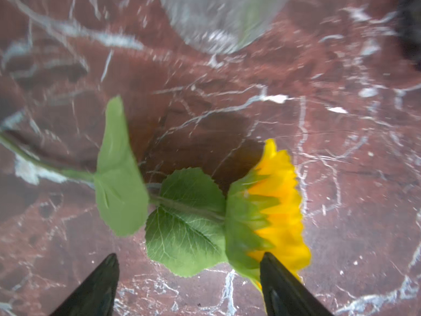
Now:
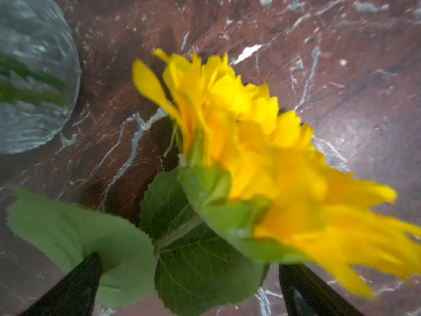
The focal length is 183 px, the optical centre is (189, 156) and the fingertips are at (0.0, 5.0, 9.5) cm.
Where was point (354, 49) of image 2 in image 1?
[378, 152]
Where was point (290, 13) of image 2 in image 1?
[366, 110]
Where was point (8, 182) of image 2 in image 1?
[152, 48]
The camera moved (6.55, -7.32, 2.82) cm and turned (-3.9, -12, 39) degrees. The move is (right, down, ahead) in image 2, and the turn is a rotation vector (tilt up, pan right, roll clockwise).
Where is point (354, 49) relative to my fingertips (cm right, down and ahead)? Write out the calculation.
In image 1: (378, 152)
Lens distortion: small, but non-square pixels can throw off triangulation
Estimated depth ≈ 8.9 cm
Right of the camera ≈ 8.0 cm
Down from the camera ≈ -4.9 cm
From the fingertips = (right, down, depth) - fingertips = (8.0, -4.9, 8.9) - (0.0, 5.0, 9.5) = (8.0, -9.9, -0.6) cm
Would the fingertips close on that exact spot? no
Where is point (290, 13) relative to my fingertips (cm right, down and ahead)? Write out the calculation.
In image 1: (366, 110)
Lens distortion: small
Without the rotation = (366, 110) rotated by (3.9, 12, -39) degrees = (365, -63)
Parallax in y = -63 - 13 = -76 px
Pixels from centre = -63 - 156 = -219 px
Depth = (focal length · move down - pixels from centre · move ahead) / parallax = (183 · (-7.32) - (-219) · 2.82) / (-76) = (-1339.56 - (-617.58)) / (-76) = -721.98 / (-76) = 9.5 cm
Right of the camera ≈ 5.2 cm
Down from the camera ≈ -7.0 cm
From the fingertips = (right, down, depth) - fingertips = (5.2, -7.0, 9.5) - (0.0, 5.0, 9.5) = (5.2, -12.0, 0.0) cm
Would the fingertips close on that exact spot? no
